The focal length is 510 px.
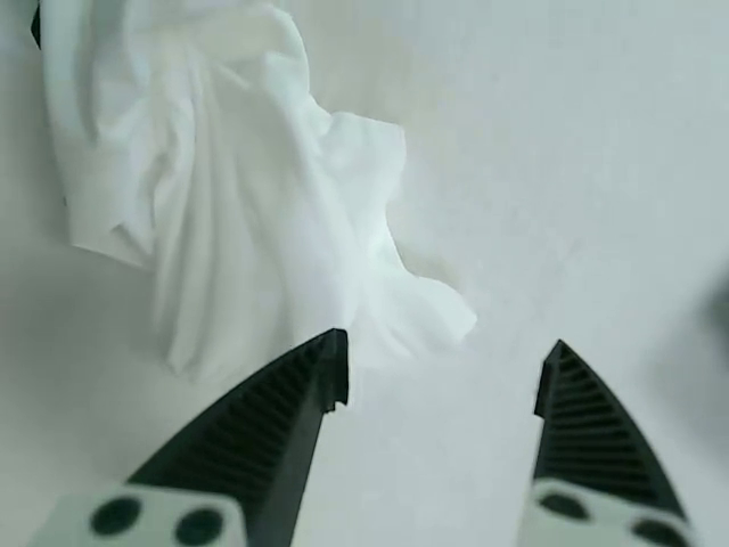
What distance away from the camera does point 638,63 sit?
0.714 feet

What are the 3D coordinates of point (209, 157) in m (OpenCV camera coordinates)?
(-0.061, -0.042, 0.187)

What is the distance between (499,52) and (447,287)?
0.10 metres

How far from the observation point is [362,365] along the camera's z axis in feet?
0.76

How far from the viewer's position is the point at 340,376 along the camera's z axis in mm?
127

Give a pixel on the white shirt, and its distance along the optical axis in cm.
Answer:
[228,171], 18.7 cm

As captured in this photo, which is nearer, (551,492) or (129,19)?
(551,492)

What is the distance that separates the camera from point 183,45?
0.609ft

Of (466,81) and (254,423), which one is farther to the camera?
(466,81)

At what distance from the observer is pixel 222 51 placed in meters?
0.19

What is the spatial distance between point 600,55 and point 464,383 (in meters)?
0.15

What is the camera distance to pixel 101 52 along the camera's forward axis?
20.2 centimetres

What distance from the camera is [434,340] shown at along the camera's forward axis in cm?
23.2

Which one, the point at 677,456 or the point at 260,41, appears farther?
the point at 677,456

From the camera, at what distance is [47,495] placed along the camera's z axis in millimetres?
232

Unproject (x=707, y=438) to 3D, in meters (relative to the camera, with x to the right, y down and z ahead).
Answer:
(0.160, 0.079, 0.248)

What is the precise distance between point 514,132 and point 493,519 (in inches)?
7.09

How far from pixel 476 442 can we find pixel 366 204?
0.12 meters
